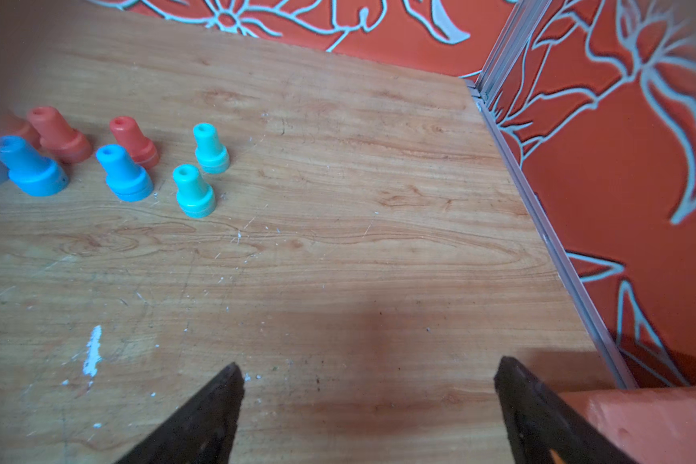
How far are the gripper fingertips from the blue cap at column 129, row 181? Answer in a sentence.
The distance from the fingertips to the blue cap at column 129, row 181 is 23.4 centimeters.
